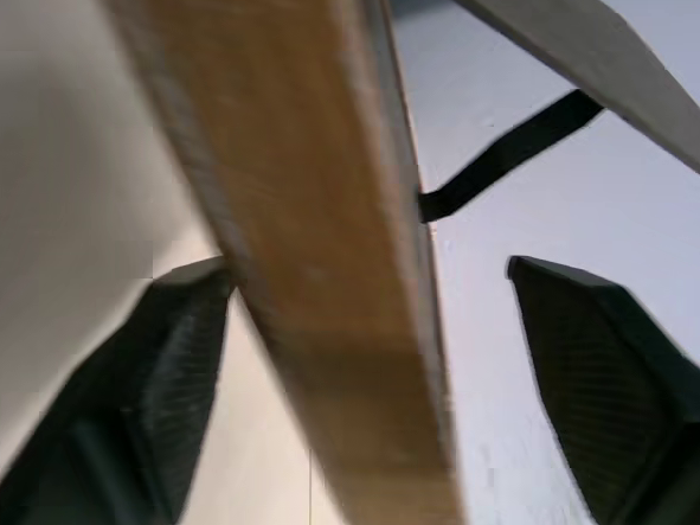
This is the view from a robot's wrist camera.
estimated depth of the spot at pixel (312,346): 7.9 cm
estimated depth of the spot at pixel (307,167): 6.4 cm
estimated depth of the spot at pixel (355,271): 7.3 cm
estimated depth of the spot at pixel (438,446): 9.5 cm
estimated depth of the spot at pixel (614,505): 6.9 cm
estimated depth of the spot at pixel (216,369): 8.0 cm
